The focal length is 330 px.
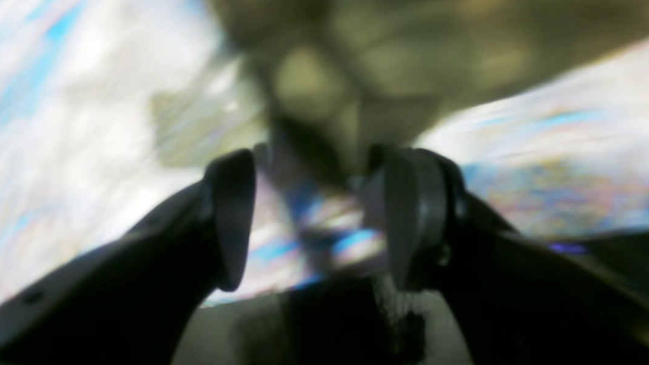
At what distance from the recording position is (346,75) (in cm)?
14.4

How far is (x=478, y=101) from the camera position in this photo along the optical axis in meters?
0.144

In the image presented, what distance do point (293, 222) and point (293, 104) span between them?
59mm

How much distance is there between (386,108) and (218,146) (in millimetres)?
79

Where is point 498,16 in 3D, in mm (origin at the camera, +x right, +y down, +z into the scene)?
(70, -67, 132)

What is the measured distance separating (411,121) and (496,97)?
0.123ft

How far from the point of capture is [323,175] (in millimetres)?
160

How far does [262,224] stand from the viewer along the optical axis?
171 mm

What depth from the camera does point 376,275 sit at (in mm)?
167

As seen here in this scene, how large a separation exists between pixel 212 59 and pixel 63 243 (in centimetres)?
13.0

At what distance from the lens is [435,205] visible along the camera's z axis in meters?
0.079

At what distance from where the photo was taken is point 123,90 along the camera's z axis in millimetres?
151

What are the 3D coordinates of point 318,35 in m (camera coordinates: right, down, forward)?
(-0.002, -0.060, 0.139)

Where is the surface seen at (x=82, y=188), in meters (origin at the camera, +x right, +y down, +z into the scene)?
(-0.121, 0.003, 0.168)

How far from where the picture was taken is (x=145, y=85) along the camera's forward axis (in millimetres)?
149

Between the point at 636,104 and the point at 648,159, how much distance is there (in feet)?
0.091

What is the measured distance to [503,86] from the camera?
0.142 m

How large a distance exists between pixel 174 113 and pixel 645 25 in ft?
0.661
